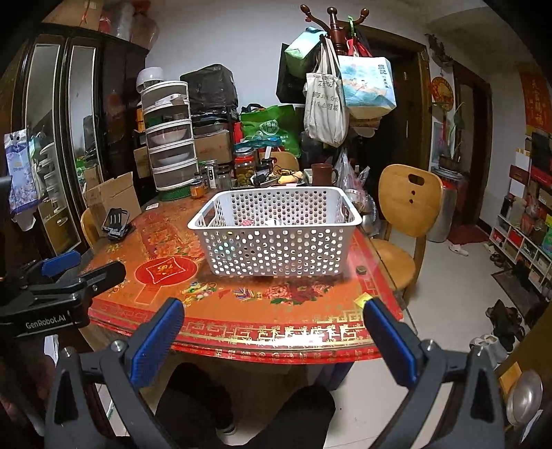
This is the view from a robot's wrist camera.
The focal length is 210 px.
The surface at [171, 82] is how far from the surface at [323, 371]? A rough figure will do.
It's about 1.48 m.

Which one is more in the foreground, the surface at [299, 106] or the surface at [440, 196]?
It's the surface at [440, 196].

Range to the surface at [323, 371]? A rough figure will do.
0.79 m.

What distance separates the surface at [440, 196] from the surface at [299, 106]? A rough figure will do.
Close to 1.21 m.

